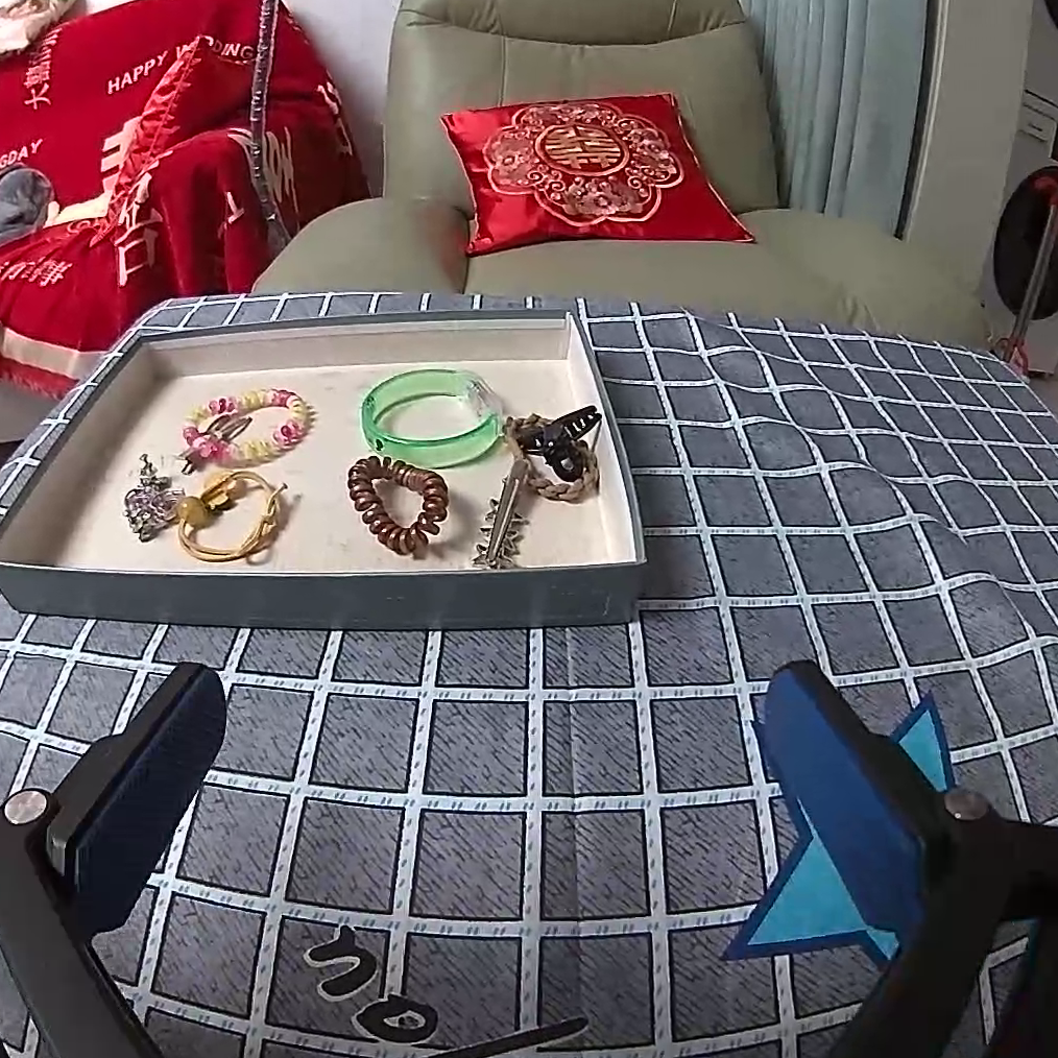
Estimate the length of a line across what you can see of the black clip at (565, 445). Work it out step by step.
Actual size ≈ 3.1 cm
Opposite edges: (555, 419), (578, 479)
Size in pixels = √((578 - 555)² + (479 - 419)²) = 64 px
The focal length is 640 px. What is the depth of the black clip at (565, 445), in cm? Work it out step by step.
Depth = focal length × actual size / size in pixels = 640 × 3.1 / 64 = 31.0 cm
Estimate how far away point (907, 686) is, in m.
0.22
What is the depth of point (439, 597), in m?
0.23
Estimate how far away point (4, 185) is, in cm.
107.9
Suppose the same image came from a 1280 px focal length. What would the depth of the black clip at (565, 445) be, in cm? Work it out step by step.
Depth = focal length × actual size / size in pixels = 1280 × 3.1 / 64 = 62.0 cm
